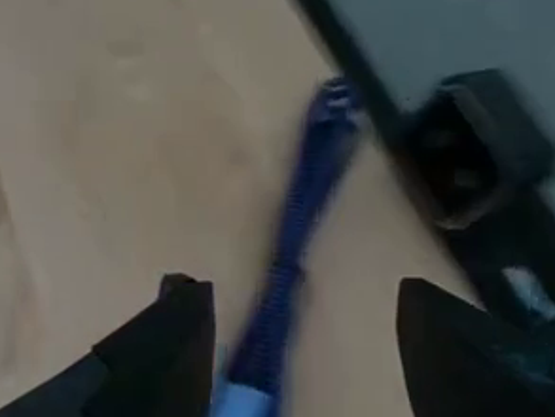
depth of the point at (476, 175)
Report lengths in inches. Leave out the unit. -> 8.7
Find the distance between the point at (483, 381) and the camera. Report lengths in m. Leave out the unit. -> 0.077
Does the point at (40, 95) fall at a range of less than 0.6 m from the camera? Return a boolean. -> true
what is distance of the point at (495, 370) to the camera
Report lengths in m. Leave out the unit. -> 0.074
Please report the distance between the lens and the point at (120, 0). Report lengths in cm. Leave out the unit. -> 27.7
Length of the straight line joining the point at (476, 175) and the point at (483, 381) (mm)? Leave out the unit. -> 156
